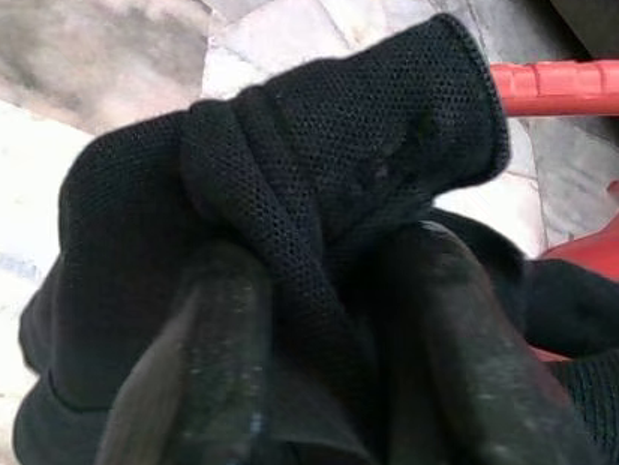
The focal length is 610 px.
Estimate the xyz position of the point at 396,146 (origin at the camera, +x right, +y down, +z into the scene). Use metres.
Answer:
(0.012, -0.012, 0.083)

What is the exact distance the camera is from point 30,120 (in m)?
0.743

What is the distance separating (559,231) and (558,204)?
0.177 ft

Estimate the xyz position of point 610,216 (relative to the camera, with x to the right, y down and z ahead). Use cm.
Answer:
(57.2, -3.0, 117.9)

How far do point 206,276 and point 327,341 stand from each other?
0.059 feet

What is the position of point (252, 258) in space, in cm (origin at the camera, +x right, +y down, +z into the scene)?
(-0.8, 0.3, 8.0)

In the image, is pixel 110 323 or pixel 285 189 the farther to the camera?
pixel 110 323

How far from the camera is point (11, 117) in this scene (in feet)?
2.409

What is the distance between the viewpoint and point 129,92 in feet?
2.671

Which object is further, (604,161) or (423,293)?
(604,161)

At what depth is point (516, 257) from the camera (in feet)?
0.446

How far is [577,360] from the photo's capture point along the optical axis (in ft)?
0.327

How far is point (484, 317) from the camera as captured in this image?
69 millimetres

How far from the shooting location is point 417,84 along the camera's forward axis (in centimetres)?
8.3

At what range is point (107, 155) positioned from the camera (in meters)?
0.101

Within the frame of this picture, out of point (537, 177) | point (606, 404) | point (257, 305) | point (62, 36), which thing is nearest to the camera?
point (257, 305)

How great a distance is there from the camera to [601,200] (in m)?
1.183

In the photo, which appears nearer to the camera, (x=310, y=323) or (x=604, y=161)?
(x=310, y=323)

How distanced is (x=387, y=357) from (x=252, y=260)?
0.022 metres

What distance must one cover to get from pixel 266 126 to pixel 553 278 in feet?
0.365

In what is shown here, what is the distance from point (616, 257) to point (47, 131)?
844 millimetres

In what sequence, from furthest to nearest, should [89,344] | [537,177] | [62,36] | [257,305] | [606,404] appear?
[537,177] > [62,36] > [89,344] > [606,404] > [257,305]

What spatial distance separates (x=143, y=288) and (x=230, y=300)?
4.0 centimetres
